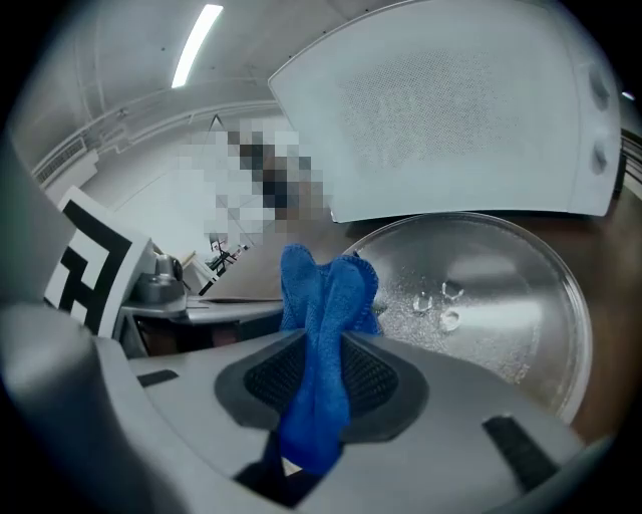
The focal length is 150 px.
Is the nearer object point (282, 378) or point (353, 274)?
point (282, 378)

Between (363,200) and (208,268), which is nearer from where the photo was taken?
(363,200)

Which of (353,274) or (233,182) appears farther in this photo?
(233,182)

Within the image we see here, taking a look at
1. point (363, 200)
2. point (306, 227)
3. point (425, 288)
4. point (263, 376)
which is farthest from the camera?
point (306, 227)

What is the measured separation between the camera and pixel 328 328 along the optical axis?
10.4 centimetres

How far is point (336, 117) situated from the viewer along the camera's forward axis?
139 millimetres

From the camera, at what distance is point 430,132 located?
0.355ft

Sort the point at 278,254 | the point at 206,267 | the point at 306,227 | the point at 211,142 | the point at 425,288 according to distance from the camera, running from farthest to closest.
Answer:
the point at 206,267 → the point at 211,142 → the point at 306,227 → the point at 278,254 → the point at 425,288

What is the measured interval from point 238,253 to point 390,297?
2.856 metres

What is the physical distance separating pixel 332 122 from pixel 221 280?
425mm

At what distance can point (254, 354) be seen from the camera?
0.064 meters

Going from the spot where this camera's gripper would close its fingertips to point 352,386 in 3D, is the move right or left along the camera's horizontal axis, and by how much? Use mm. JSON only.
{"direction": "right", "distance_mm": 27}

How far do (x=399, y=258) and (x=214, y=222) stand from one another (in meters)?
2.985

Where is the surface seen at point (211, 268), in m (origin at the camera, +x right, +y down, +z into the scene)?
(-1.636, 0.193, 1.906)

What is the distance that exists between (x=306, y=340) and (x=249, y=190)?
1.671m

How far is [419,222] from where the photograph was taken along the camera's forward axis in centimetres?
17.6

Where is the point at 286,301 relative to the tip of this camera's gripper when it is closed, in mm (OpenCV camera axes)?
(-24, -14, 15)

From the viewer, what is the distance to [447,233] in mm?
145

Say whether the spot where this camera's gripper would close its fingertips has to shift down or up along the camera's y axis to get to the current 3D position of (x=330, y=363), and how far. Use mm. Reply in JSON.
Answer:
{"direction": "down", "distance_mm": 25}

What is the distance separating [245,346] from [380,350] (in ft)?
0.240

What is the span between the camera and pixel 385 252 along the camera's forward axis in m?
0.171

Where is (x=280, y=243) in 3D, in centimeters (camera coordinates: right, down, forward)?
(-10.5, -2.9, 36.1)

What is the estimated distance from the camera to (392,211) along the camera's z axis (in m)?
0.195

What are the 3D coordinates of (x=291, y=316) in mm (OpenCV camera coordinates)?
(-26, 49, 115)

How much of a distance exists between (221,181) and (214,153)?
0.345 metres

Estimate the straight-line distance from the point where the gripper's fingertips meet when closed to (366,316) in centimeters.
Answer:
4.2

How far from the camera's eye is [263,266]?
1.003ft
